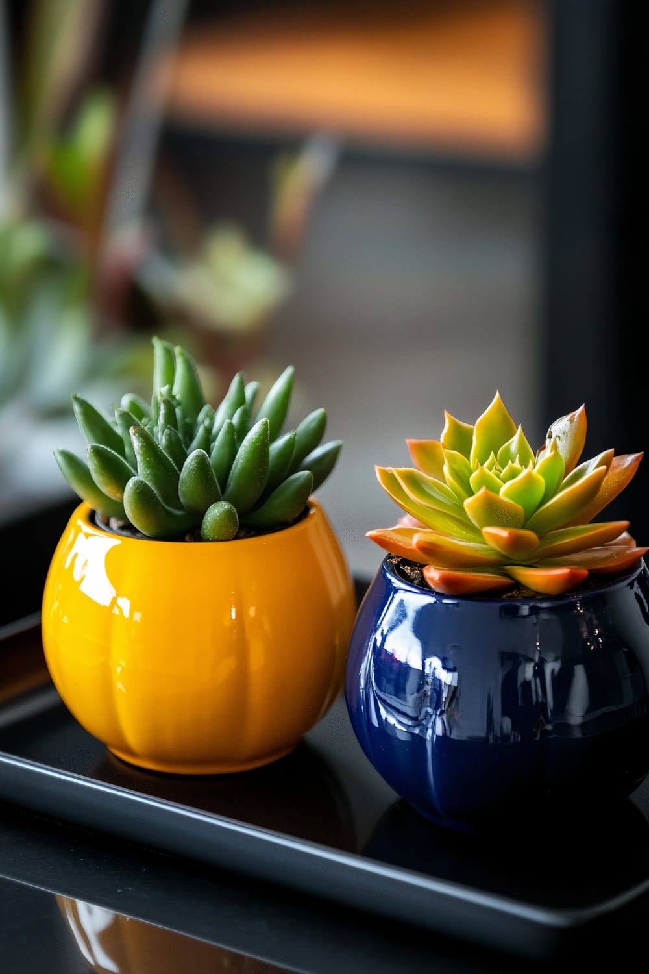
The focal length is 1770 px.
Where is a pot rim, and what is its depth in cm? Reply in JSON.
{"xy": [221, 545], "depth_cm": 55.3}
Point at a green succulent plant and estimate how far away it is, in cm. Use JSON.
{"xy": [198, 455], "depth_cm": 53.6}
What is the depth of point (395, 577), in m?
0.531
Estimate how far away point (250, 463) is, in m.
0.547
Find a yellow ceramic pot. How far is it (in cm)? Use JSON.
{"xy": [198, 640], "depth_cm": 55.1}
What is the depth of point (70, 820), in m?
0.555
